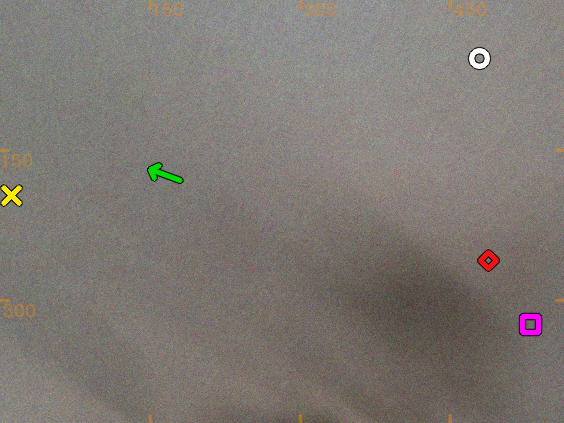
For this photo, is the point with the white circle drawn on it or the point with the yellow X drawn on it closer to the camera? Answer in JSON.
{"answer": "point with the white circle drawn on it"}
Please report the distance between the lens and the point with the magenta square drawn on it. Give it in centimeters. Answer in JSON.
{"answer_cm": 16.0}
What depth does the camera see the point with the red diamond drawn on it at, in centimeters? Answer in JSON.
{"answer_cm": 16.1}
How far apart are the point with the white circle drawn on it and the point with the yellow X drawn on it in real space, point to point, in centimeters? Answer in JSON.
{"answer_cm": 13.3}
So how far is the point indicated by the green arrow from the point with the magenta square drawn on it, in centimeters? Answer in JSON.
{"answer_cm": 10.8}
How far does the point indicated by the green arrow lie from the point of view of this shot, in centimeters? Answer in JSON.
{"answer_cm": 18.3}
